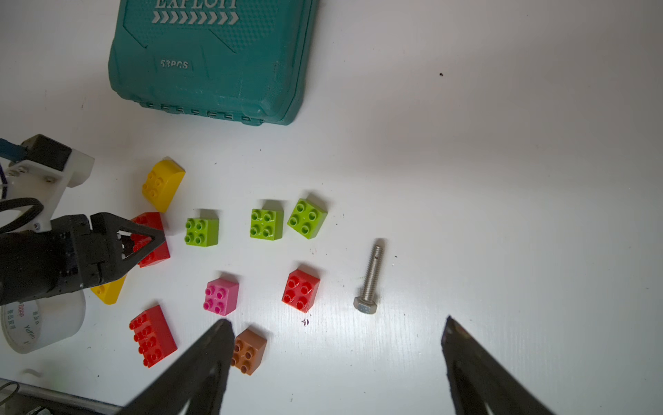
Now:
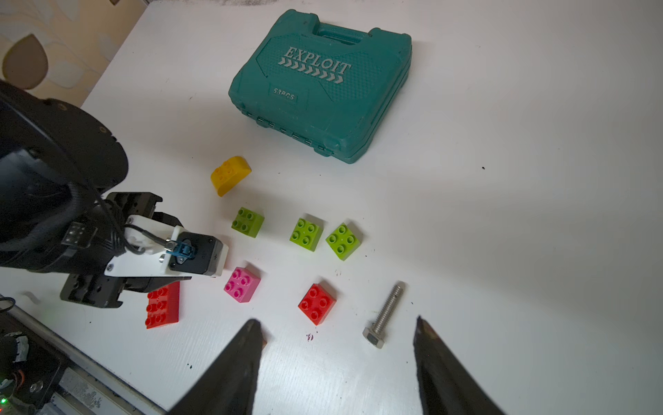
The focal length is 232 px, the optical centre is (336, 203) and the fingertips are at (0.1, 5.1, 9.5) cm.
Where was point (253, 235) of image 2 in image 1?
[213, 243]
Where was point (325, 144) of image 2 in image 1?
[245, 113]
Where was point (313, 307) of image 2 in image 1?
[297, 297]
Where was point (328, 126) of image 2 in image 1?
[241, 90]
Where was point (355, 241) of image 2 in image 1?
[319, 215]
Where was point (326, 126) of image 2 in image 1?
[238, 91]
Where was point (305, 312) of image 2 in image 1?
[290, 304]
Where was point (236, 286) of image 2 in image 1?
[215, 302]
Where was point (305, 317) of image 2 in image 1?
[292, 308]
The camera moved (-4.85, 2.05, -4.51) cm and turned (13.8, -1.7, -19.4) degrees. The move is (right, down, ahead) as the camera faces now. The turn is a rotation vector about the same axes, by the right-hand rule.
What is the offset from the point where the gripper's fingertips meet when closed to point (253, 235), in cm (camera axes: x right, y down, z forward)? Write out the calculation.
Same point in image 1: (213, 243)
Lens distortion: small
Corrected for the turn = (213, 243) rotated by (-13.8, 1.7, 19.4) degrees = (200, 257)
Disparity in x = 200 − 253 = -53 px
Pixels from centre = 200 − 336 = -136 px
Depth = (focal length × move right − pixels from centre × move ahead) / disparity = (232 × (-4.85) − (-136) × (-4.51)) / (-53) = (-1125.2 − 613.36) / (-53) = -1738.56 / (-53) = 32.8 cm
Right of the camera ≈ -11.8 cm
Down from the camera ≈ 4.2 cm
Offset = (right, down, depth) − fingertips = (-11.8, 4.2, 32.8) − (0.1, 5.1, 9.5) = (-11.9, -0.9, 23.3) cm
Would the fingertips close on that exact spot? no
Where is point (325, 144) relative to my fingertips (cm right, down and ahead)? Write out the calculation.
Same point in image 1: (245, 113)
Lens distortion: small
Corrected for the turn = (245, 113) rotated by (-13.8, 1.7, 19.4) degrees = (282, 151)
Disparity in x = 282 − 325 = -43 px
Pixels from centre = 282 − 336 = -54 px
Depth = (focal length × move right − pixels from centre × move ahead) / disparity = (232 × (-4.85) − (-54) × (-4.51)) / (-43) = (-1125.2 − 243.54) / (-43) = -1368.74 / (-43) = 31.8 cm
Right of the camera ≈ -1.6 cm
Down from the camera ≈ -7.7 cm
Offset = (right, down, depth) − fingertips = (-1.6, -7.7, 31.8) − (0.1, 5.1, 9.5) = (-1.7, -12.8, 22.3) cm
Would the fingertips close on that exact spot? no
